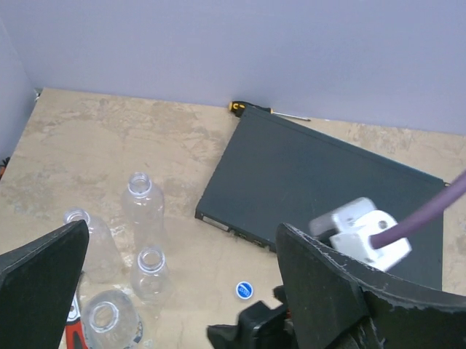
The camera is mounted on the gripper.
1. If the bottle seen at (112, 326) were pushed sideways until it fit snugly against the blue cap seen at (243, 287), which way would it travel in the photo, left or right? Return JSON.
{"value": "right"}
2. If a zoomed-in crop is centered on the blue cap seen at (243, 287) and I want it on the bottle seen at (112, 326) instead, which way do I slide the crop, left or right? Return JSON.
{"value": "left"}
